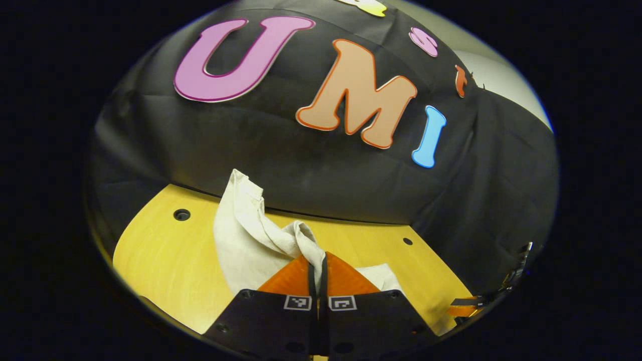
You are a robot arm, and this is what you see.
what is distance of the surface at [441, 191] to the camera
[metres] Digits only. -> 0.636
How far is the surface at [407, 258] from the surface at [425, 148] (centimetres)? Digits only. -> 46.8
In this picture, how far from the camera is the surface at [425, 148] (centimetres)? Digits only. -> 45.9
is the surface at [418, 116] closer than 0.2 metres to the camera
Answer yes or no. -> No
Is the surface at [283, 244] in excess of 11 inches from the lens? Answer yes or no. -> No
